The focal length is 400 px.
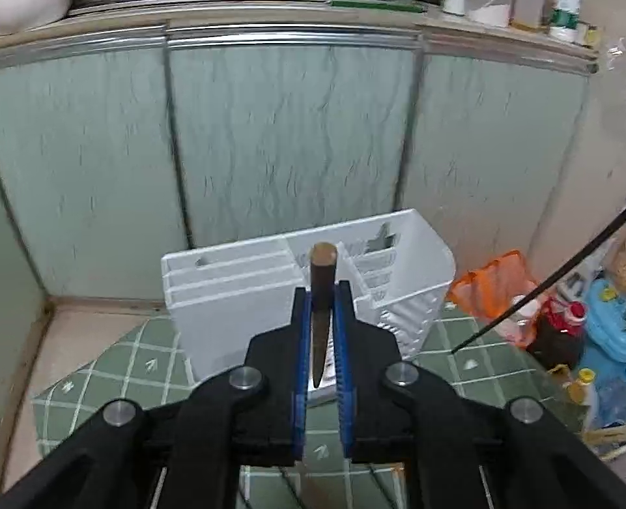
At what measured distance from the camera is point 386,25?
0.601 meters

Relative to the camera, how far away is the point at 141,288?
94.8 cm

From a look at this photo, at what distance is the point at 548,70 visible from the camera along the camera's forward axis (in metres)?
0.664

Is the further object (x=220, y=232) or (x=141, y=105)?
(x=220, y=232)

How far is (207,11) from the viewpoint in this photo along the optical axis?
557 mm

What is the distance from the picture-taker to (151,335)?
468mm

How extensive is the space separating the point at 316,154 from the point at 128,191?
397 mm

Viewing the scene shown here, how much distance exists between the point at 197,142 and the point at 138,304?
50.8cm

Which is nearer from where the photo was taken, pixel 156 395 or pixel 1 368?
pixel 156 395

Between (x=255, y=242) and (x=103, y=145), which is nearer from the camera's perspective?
(x=255, y=242)

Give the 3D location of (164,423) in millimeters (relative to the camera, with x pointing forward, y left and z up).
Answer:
(74, 30, -36)

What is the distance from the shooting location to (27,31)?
511 mm

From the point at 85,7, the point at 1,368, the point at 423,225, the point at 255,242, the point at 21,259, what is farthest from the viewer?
the point at 21,259

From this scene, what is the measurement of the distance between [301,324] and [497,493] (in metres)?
0.064

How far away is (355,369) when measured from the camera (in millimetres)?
85

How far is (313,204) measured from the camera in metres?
0.834

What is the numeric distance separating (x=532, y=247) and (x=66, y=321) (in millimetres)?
1329

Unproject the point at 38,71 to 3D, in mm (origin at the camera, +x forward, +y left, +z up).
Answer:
(562, 521, 323)

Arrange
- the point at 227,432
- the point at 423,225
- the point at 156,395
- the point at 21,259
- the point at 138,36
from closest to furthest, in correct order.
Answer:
the point at 227,432 < the point at 423,225 < the point at 156,395 < the point at 138,36 < the point at 21,259

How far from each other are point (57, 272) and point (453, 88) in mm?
1021

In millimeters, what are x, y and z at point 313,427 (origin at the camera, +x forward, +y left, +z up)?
(399, 0, -184)

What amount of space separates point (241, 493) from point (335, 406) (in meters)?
0.141

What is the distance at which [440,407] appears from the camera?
0.071m
